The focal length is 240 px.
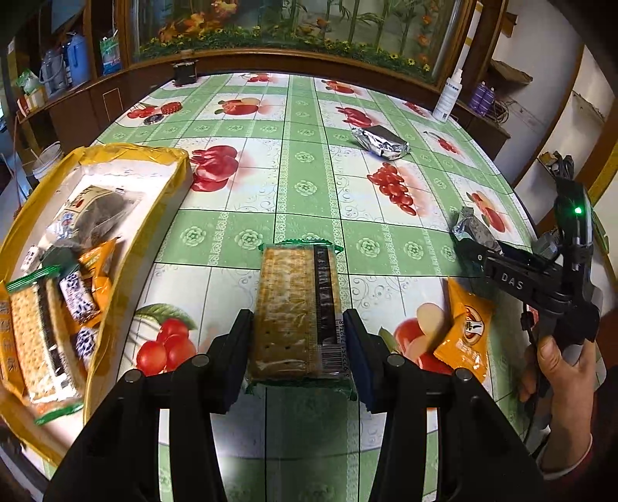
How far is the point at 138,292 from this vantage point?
0.475 feet

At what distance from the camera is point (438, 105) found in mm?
465

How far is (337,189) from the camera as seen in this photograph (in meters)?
0.242

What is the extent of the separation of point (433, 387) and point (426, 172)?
1.074ft

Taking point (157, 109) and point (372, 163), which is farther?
point (157, 109)

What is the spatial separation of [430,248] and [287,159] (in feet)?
0.611

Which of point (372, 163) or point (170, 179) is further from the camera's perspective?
point (372, 163)

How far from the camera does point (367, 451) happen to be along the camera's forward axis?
0.111 m

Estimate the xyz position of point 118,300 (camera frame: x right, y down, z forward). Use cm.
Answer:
(-11.3, 2.9, 11.7)

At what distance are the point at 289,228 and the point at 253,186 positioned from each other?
0.209ft

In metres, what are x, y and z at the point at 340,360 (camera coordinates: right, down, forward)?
(0.019, 0.048, 0.099)

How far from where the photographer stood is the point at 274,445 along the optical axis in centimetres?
11.1

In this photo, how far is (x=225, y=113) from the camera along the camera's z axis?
12.66 inches

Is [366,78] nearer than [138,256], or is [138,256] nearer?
[138,256]

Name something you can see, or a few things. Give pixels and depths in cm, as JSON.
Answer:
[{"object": "cracker pack", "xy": [299, 309], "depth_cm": 11.7}, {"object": "orange snack packet", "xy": [466, 328], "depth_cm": 15.4}, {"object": "yellow tray", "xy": [116, 247], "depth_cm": 16.8}]

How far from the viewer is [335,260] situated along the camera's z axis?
0.469 feet

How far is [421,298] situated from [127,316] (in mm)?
230

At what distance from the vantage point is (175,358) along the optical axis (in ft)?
0.433
